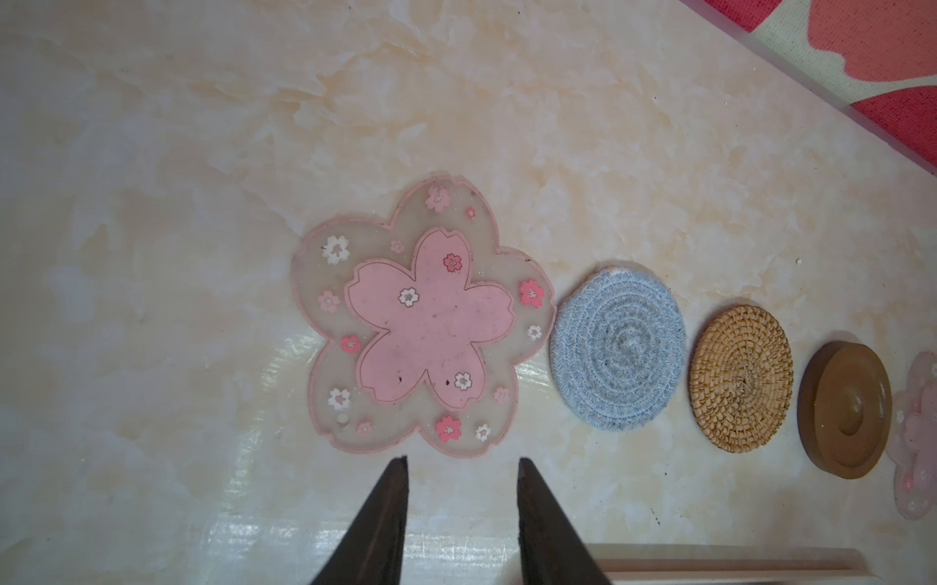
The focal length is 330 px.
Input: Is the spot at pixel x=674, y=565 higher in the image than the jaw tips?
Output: no
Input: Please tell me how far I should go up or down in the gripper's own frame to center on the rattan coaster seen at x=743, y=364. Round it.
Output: 8 cm down
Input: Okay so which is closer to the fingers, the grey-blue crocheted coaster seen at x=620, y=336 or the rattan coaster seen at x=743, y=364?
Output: the grey-blue crocheted coaster
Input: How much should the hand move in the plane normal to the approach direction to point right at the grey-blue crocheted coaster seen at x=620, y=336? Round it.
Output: 11 cm to the right and 4 cm down
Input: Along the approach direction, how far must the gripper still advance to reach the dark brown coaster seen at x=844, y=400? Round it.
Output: 15 cm
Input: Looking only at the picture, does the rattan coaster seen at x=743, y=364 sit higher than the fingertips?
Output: yes
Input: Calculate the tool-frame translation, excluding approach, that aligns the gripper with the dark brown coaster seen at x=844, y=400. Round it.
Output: 33 cm to the right and 12 cm down
